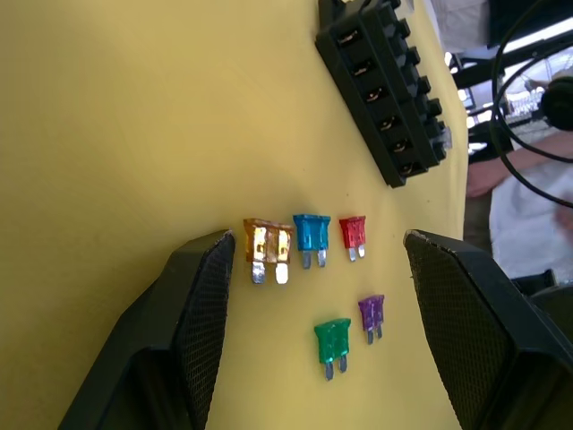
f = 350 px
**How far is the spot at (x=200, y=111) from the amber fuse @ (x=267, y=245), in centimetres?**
roughly 4 centimetres

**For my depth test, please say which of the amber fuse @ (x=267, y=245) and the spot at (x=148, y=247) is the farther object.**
the amber fuse @ (x=267, y=245)

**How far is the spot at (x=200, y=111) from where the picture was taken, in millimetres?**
roughly 98 millimetres

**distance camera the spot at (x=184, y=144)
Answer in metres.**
roughly 0.09 metres

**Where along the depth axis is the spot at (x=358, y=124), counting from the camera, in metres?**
roughly 0.19 metres

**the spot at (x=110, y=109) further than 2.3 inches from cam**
yes

